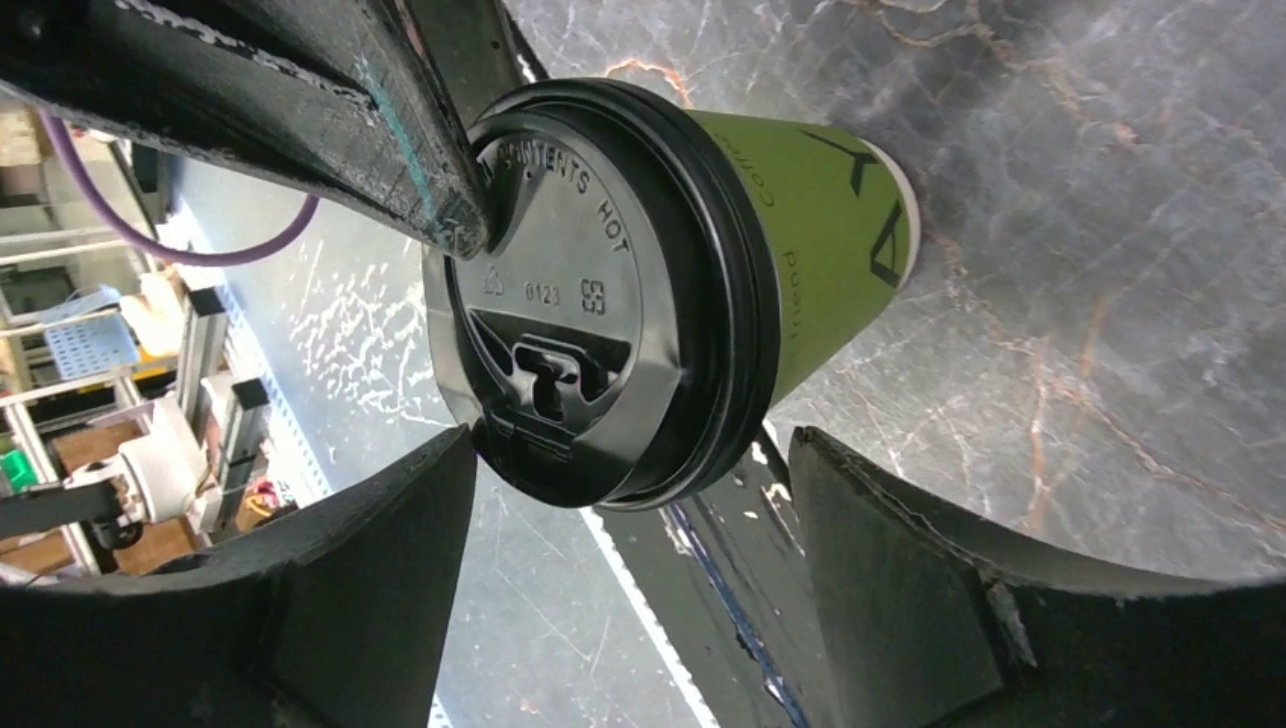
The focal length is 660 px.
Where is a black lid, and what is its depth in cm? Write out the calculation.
Pixel: (578, 319)
Endpoints: (495, 113), (652, 501)
Span in the image = sqrt((652 - 495)^2 + (501 - 113)^2) = 419 px
True span: about 8.0 cm
Distance = focal length * true span / span in the image = 660 * 8.0 / 419 = 12.6 cm
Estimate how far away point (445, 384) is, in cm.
15.2
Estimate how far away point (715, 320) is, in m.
0.110
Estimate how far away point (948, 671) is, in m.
0.075
